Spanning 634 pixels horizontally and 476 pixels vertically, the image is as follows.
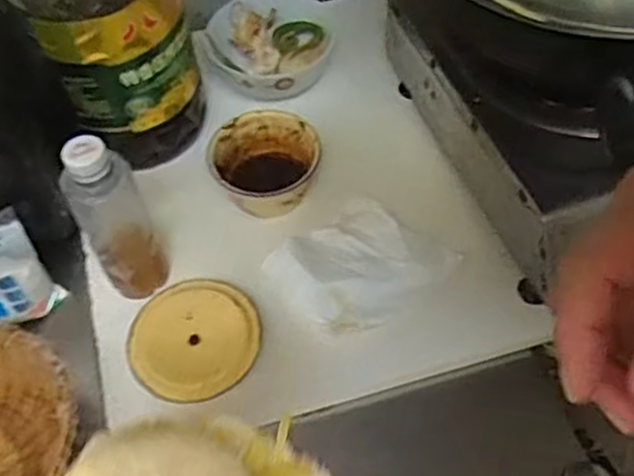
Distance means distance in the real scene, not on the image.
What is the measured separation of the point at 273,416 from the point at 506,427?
0.668 feet

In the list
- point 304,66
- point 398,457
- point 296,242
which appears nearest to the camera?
point 398,457

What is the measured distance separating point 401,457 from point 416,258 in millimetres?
178

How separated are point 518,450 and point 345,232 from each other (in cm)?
25.0

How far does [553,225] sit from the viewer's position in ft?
1.980

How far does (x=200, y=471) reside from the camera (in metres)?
0.255

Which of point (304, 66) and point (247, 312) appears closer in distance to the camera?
point (247, 312)

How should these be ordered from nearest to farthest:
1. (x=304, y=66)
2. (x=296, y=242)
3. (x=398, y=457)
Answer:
1. (x=398, y=457)
2. (x=296, y=242)
3. (x=304, y=66)

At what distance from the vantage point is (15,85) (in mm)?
654

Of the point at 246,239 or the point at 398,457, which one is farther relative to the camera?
the point at 246,239

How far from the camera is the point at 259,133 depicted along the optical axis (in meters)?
0.751

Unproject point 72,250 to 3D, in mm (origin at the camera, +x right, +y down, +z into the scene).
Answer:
(-249, 12, 747)

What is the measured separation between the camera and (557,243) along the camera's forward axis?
60.7cm

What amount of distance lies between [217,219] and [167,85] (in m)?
0.136

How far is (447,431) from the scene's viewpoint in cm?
64.3

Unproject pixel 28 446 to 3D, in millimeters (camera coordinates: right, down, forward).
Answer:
(-243, 176, 620)

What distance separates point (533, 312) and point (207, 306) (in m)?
0.295

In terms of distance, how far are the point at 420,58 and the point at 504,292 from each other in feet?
0.815

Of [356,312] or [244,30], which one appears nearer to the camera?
[356,312]

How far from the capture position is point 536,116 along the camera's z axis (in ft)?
2.219

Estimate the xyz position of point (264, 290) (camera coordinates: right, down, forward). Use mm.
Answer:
(-49, 49, 689)

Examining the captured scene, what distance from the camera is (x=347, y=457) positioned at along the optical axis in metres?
0.622

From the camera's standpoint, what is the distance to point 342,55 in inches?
32.84
